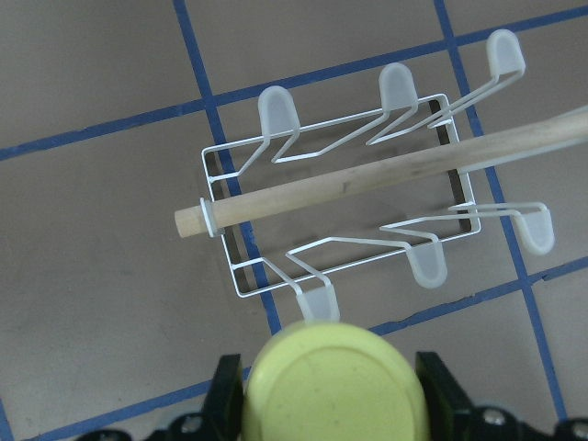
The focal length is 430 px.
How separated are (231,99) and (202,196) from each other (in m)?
0.091

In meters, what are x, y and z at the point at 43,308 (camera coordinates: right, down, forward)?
(-0.213, 0.074, 0.360)

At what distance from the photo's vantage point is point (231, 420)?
0.423 feet

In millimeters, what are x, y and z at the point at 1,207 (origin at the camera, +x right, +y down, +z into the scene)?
(-249, -11, 359)

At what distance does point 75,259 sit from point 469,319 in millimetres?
359

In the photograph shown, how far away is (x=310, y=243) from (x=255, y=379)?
0.250 m

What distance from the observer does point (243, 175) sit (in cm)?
38.2

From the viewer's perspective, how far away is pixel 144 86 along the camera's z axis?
37.6cm

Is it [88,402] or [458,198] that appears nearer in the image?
[88,402]

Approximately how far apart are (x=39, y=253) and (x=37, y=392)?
0.117m

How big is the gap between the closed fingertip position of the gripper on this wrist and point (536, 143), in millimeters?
168

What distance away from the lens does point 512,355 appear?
0.406 meters

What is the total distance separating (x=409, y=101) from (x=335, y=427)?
17.4 cm

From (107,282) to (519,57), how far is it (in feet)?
1.143

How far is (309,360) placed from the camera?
138 mm

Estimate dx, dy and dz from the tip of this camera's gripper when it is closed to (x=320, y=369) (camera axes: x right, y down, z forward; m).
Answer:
(-0.004, -0.010, -0.024)

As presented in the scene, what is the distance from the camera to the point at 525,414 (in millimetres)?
405

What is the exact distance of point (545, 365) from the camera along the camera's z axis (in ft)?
1.343

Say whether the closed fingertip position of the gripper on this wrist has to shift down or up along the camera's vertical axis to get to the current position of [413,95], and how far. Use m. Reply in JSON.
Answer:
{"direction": "up", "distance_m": 0.127}

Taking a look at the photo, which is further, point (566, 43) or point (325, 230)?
point (566, 43)

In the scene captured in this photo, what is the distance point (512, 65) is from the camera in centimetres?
24.7

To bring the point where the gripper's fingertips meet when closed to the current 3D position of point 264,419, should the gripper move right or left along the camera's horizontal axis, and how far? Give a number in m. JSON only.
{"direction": "left", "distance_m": 0.022}

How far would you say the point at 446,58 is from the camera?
0.408 meters

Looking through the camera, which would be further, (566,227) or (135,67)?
(566,227)

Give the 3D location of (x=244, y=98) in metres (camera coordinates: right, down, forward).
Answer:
(-0.046, -0.110, 0.385)
